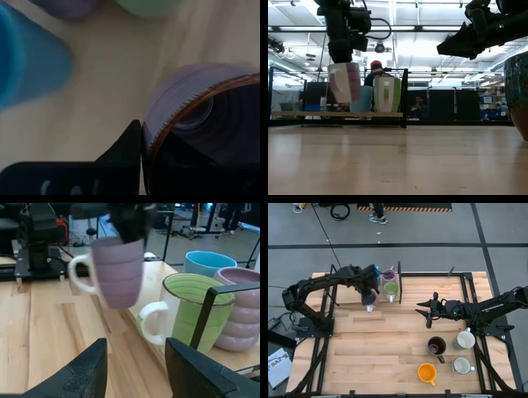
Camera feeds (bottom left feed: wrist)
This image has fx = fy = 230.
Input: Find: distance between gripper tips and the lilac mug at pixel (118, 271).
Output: About 23.5 cm
